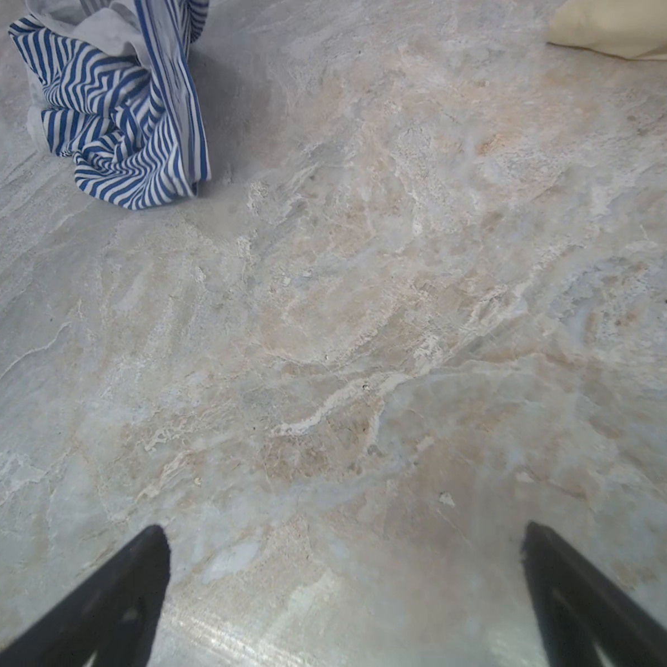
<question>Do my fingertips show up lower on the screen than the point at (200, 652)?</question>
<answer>No.</answer>
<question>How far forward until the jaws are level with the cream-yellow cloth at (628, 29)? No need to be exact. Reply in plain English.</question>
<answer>Something like 25 cm.</answer>
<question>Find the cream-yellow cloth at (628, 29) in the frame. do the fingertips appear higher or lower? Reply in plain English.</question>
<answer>In the frame, the fingertips appear lower than the cream-yellow cloth at (628, 29).</answer>
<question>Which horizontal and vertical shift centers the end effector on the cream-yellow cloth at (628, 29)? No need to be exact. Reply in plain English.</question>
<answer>Go 19 cm to the right and 15 cm up.</answer>
